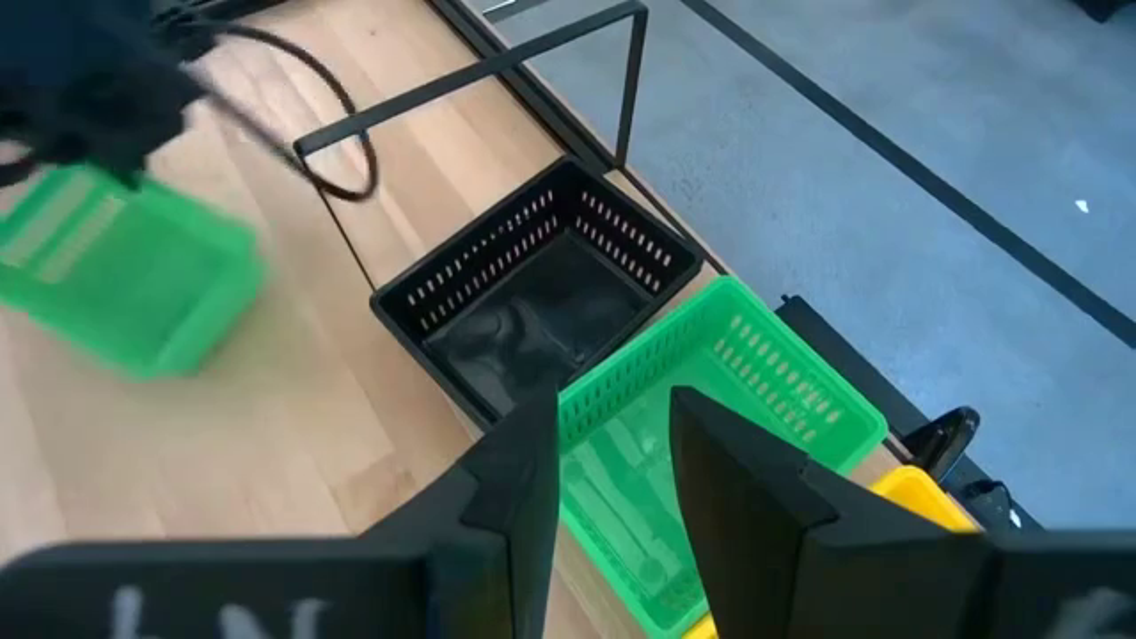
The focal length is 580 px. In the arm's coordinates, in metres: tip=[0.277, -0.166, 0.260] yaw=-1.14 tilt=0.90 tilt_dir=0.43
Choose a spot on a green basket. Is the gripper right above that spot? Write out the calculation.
Green basket: pixel (746, 391)
Going straight down, the gripper lands at: (586, 582)
Gap right in the picture ~ 0.096 m
Gap up in the picture ~ 0.101 m
Picture right, in the arm's axes = (cos(yaw), sin(yaw)) = (cos(-1.14), sin(-1.14)) = (0.418, -0.909)
Picture up, in the arm's axes = (-sin(yaw), cos(yaw)) = (0.909, 0.418)
Move = gap right * picture right + gap up * picture up = 0.096 * (0.418, -0.909) + 0.101 * (0.909, 0.418) = (0.132, -0.045) m
New position = tip + move = (0.277, -0.166) + (0.132, -0.045) = (0.409, -0.211) m
Distance to move = sqrt(0.132**2 + (-0.045)**2) = 0.139 m
Lined up (within 0.02 m)? 0.139 >= 0.02, so no
